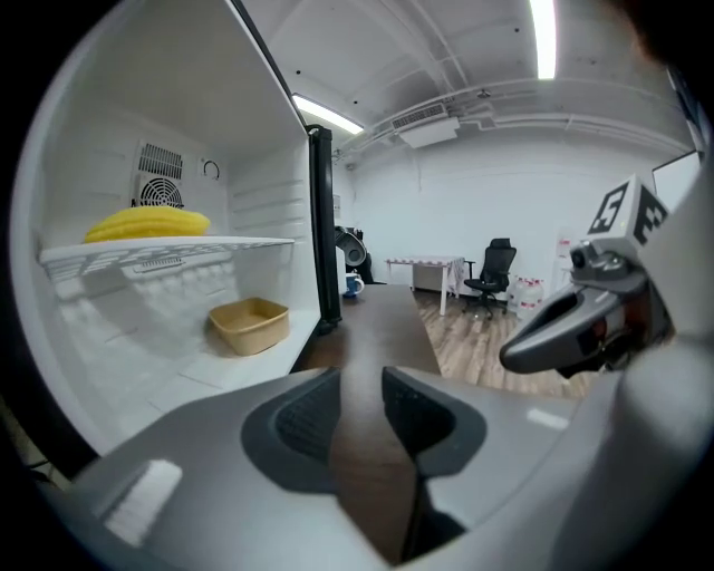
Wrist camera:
**please estimate depth for the spot at <445, 240>**
roughly 2.85 m

**What's the 3D distance the spot at <233, 201> to the spot at <238, 223>?**
roughly 0.06 m

**what depth is the spot at <238, 223> at**
roughly 0.34 m

